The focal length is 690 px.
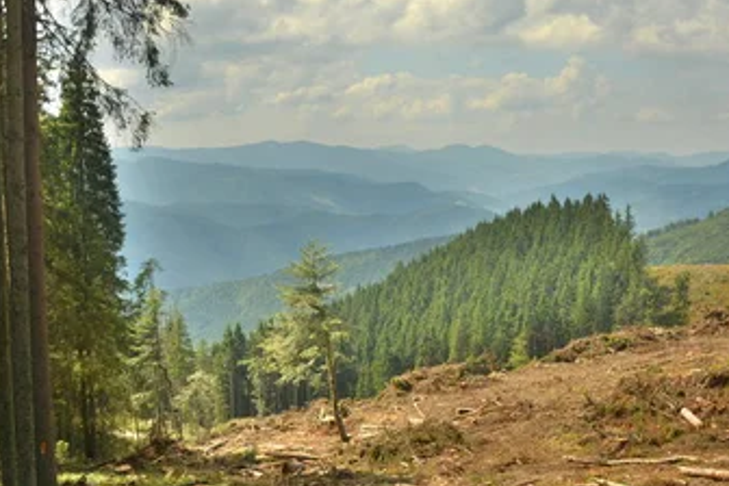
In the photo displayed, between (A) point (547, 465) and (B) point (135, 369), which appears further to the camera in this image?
(B) point (135, 369)

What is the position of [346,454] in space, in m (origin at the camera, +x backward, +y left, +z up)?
(-26.27, 0.56, -7.86)

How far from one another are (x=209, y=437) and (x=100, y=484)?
21.4 meters

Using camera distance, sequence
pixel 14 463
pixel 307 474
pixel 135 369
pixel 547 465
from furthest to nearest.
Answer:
pixel 135 369
pixel 307 474
pixel 547 465
pixel 14 463

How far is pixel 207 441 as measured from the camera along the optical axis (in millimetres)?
38541

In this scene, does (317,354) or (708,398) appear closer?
(708,398)

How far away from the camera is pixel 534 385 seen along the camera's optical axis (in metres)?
32.7

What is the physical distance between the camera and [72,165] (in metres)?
33.8

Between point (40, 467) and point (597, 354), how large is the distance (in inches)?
1240

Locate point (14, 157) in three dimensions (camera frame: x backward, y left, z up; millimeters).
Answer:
(-10897, 5072, 1279)

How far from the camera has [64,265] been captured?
892 inches

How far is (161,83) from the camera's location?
13396mm

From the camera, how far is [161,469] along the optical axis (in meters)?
25.2

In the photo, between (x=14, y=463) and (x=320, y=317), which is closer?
(x=14, y=463)

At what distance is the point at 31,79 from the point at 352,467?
15.8 meters

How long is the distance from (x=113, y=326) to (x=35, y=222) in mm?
15510

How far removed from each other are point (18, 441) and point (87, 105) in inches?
251

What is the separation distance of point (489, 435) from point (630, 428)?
17.7ft

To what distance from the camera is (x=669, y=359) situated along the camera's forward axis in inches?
1202

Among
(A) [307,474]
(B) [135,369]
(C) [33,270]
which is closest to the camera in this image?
(C) [33,270]

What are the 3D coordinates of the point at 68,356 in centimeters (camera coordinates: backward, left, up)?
(-2517, 987, -383)

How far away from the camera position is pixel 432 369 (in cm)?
4279

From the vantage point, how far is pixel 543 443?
21.2 m
